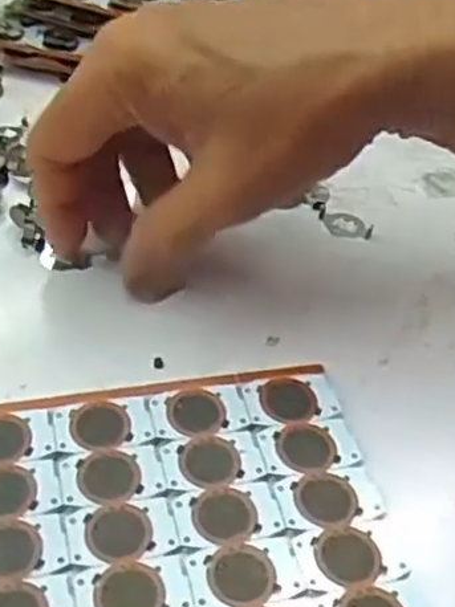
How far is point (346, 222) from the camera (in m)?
0.34
